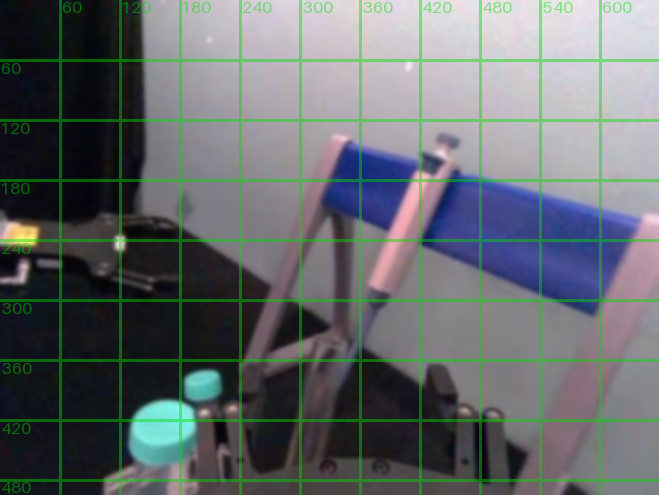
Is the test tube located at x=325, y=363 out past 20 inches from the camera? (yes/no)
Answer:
no
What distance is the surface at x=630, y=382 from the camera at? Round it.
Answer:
about 14 inches
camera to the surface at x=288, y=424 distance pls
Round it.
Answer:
about 16 inches
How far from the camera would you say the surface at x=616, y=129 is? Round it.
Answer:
about 13 inches
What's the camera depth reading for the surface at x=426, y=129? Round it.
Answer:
about 18 inches
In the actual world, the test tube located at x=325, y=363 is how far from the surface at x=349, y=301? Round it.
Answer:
about 13 inches
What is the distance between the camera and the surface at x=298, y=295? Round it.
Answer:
about 25 inches
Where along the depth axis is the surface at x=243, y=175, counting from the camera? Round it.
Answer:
about 28 inches
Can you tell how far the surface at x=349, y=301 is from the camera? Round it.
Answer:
about 21 inches
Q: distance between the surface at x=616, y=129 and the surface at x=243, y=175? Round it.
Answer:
about 21 inches
